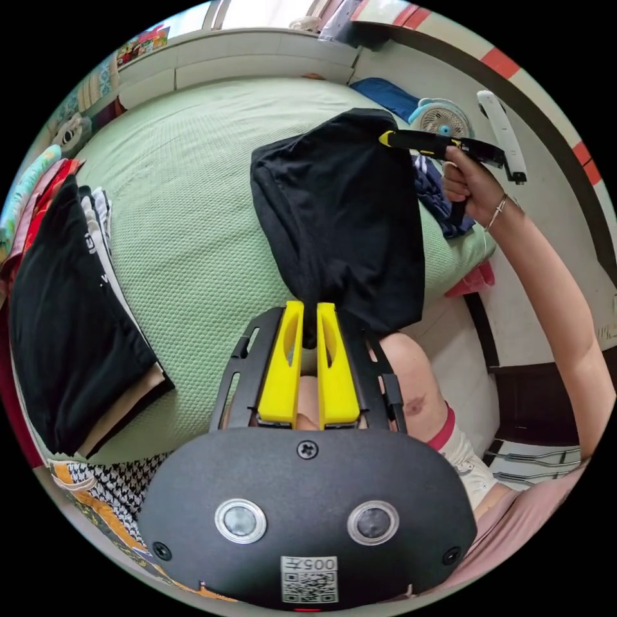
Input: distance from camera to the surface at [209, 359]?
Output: It's 264mm away.
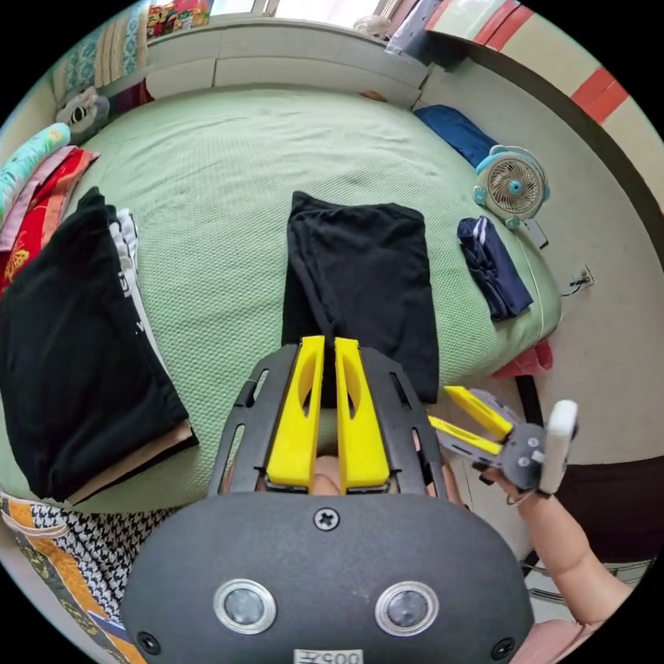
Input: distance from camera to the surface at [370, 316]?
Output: It's 438mm away.
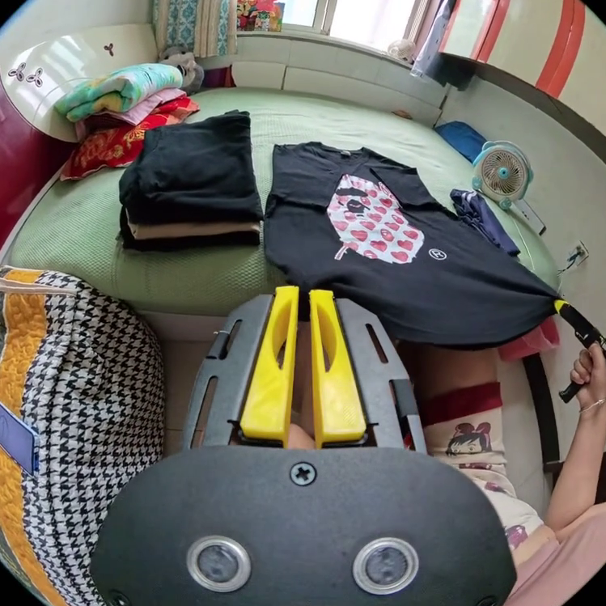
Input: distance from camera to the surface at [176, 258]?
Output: It's 758mm away.
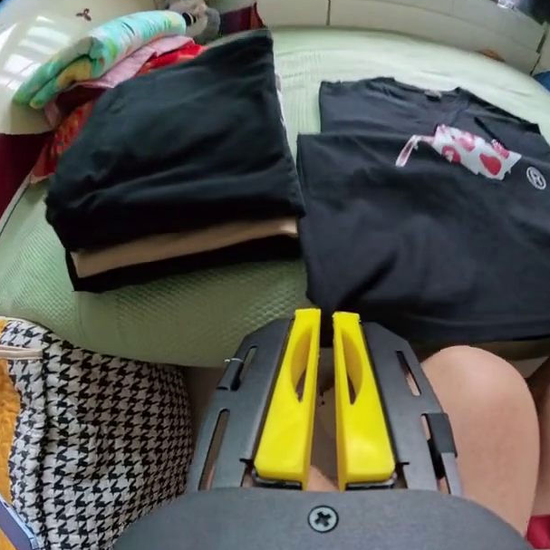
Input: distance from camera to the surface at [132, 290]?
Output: It's 535mm away.
